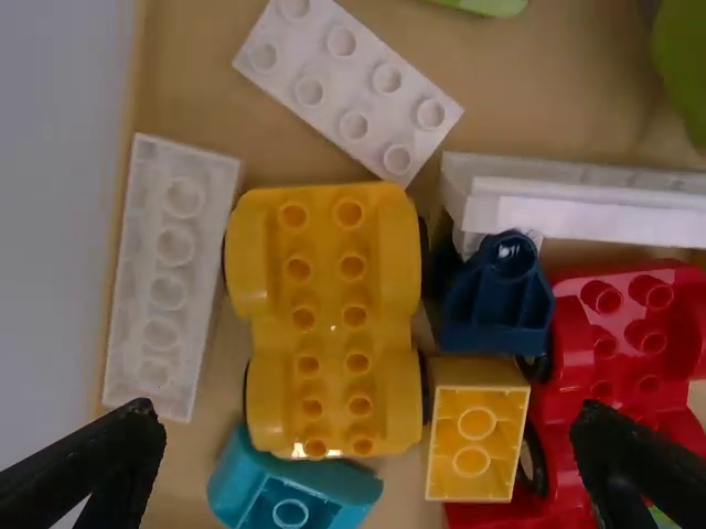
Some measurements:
Would a 1 in slot accommodate the yellow studded plastic block @ (324, 261) widthwise? Write 1 for yes and 0 for no.
0

The length of the yellow studded plastic block @ (324, 261) is what (inches)? Use a full sentence.
From one end to the other, the yellow studded plastic block @ (324, 261) is roughly 3.7 in.

Please give distance of the yellow studded plastic block @ (324, 261) from the white block @ (307, 52). (Unit: inches) Use a full sentence.
The white block @ (307, 52) lies at a distance from the yellow studded plastic block @ (324, 261) of about 2.5 in.

